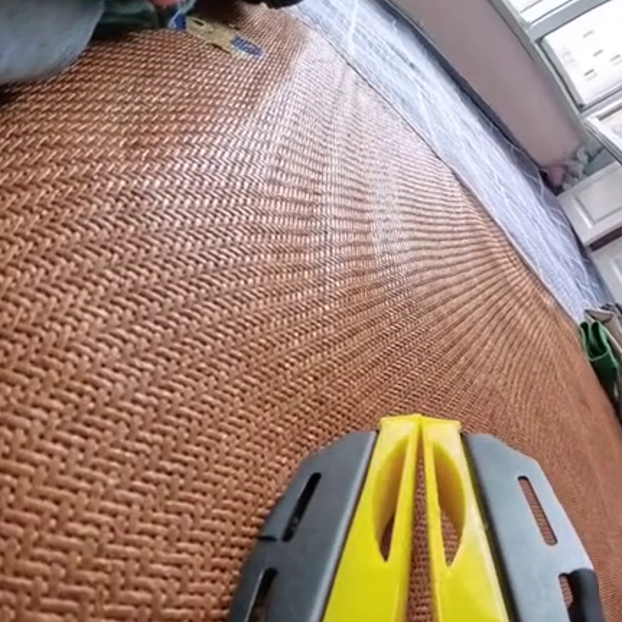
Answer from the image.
What's the camera's distance to the spot at x=224, y=358 in cm? Reply in plain English. That's 29.0cm.
What's the straight distance from the spot at x=153, y=184 over to the spot at x=224, y=358 in cm? Reply in plain English. Approximately 16.2cm.
Please tell me the depth of the spot at x=596, y=189 as seen from the camera. (Unit: cm) Reply in plain English. Around 383.7cm.
Note to self: check how much farther the spot at x=153, y=184 is from the camera than the spot at x=121, y=316. (Unit: cm) Reply in plain English. Roughly 8.2cm.
camera distance: the spot at x=111, y=270 less than the spot at x=342, y=345? Yes.
What's the 3D distance the spot at x=596, y=189 to the spot at x=121, y=316 in cm? Reply in plain English. My estimate is 504.1cm.
Depth of the spot at x=191, y=390 from the viewer in cm? Reply in plain English. Maybe 25.8cm.
